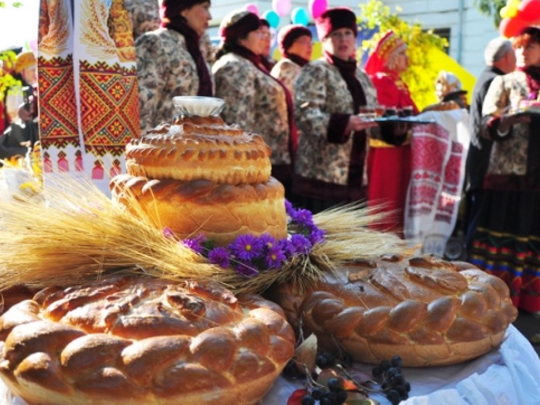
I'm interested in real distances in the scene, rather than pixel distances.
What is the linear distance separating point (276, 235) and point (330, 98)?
2865 mm

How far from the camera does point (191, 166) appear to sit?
128 centimetres

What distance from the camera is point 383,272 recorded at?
1294mm

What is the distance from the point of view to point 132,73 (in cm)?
223

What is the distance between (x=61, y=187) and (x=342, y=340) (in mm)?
742

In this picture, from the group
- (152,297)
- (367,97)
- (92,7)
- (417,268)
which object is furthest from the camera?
(367,97)

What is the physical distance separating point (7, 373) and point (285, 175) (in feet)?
10.8

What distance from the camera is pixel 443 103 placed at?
5586 millimetres

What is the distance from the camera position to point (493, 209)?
4611mm

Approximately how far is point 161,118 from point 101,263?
78.9 inches

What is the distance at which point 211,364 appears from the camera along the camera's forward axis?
904 millimetres

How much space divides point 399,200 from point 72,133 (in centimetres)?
395

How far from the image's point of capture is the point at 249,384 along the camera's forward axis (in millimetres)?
932

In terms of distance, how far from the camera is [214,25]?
13257 mm

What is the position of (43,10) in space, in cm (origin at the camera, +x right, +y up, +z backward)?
(-75, 64, -209)

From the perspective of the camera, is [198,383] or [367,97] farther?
[367,97]

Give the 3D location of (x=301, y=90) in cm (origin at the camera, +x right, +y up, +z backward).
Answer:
(20, 72, -407)

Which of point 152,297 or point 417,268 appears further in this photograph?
point 417,268

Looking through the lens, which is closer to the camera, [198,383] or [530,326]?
[198,383]

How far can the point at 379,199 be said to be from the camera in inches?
194

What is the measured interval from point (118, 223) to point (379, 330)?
549 mm

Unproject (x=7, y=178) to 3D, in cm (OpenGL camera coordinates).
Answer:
(-93, 8, -224)

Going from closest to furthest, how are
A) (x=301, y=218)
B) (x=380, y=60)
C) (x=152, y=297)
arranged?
(x=152, y=297)
(x=301, y=218)
(x=380, y=60)
